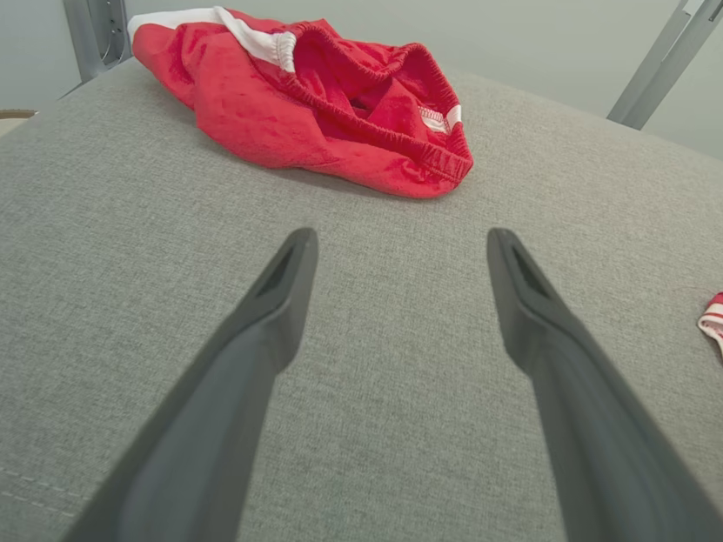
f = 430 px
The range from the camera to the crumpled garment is 0.277m.
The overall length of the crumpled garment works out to 0.239m.
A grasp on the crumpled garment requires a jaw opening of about 0.095m.
